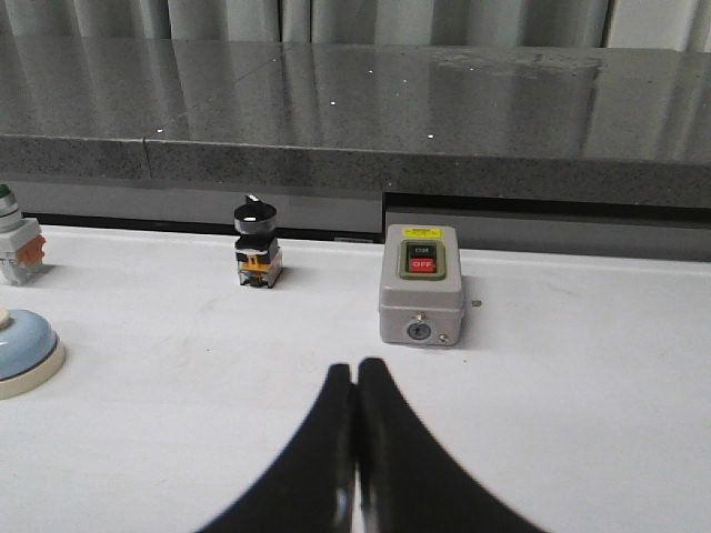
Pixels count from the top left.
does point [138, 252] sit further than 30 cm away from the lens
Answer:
Yep.
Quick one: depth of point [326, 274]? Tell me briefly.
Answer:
46.9 cm.
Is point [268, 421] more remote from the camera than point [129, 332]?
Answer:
Nope.
